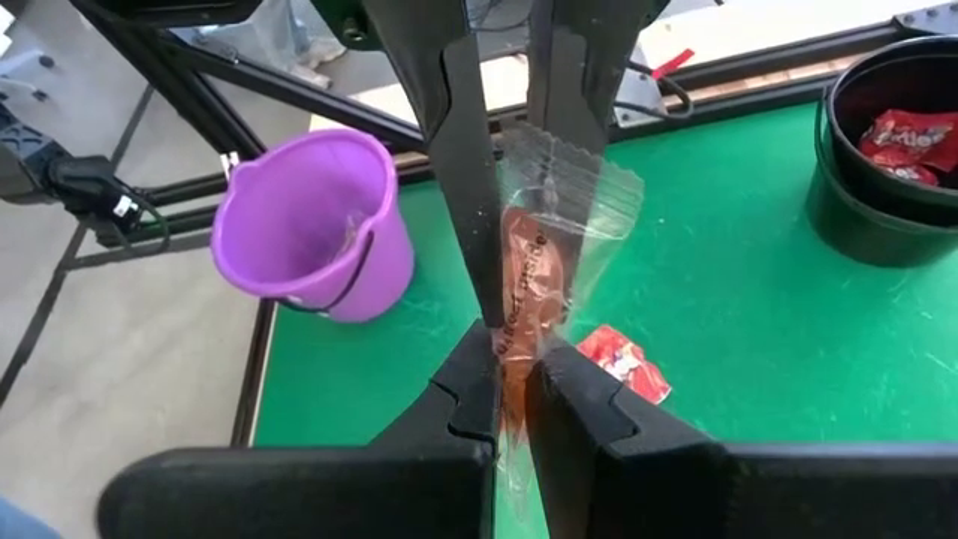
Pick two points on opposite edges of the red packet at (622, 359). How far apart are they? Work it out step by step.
Actual size ≈ 7.6 cm
Endpoints: (589, 334), (668, 393)
Size in the image = √((668 - 589)² + (393 - 334)²) = 99 px
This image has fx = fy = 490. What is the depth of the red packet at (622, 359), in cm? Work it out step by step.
Distance = focal length · actual size / size in the image = 490 · 7.6 / 99 = 37.6 cm
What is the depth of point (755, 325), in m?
0.392
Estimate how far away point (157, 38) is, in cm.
40.3
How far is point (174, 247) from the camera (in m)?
1.861
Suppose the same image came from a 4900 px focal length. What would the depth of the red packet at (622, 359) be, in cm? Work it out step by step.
Distance = focal length · actual size / size in the image = 4900 · 7.6 / 99 = 376.2 cm
